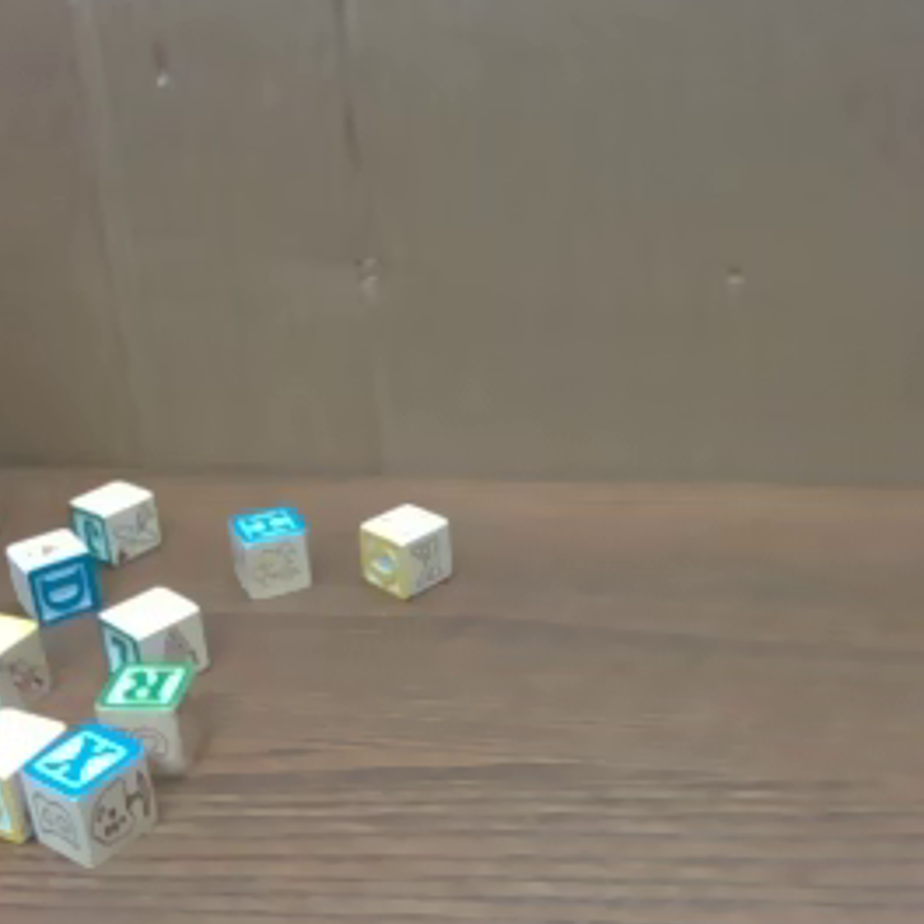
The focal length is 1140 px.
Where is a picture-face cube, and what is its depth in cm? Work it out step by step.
Location: (92, 803)
Endpoints: (37, 829), (144, 757)
Size in the image = sqrt((144 - 37)^2 + (829 - 757)^2) = 129 px
Physical size: about 4.2 cm
Depth = focal length * physical size / size in the image = 1140 * 4.2 / 129 = 37.1 cm
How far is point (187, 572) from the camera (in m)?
0.558
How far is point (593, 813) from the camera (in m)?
0.384
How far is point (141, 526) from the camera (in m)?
0.566
